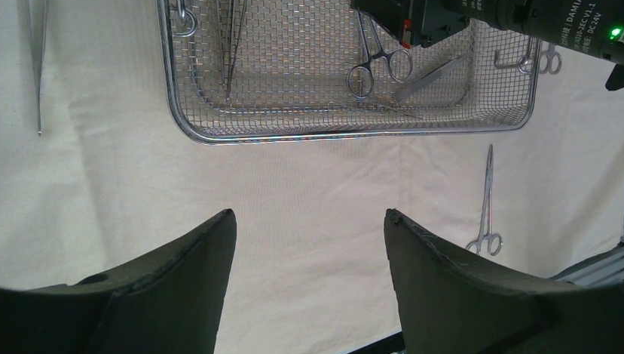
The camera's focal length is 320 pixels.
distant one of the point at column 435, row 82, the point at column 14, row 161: The point at column 435, row 82.
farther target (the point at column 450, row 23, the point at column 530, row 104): The point at column 530, row 104.
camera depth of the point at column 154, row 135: 24.8 cm.
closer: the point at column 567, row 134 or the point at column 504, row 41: The point at column 504, row 41.
